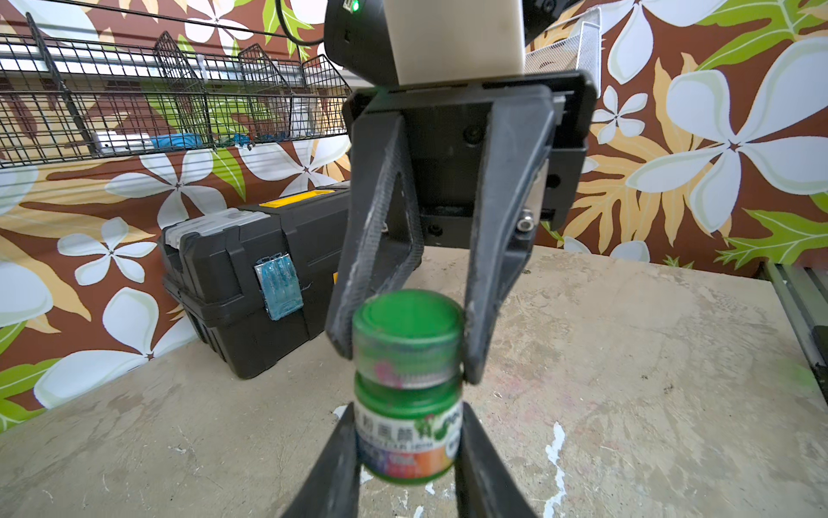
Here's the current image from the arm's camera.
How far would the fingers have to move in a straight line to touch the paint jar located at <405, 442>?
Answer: ~0.028 m.
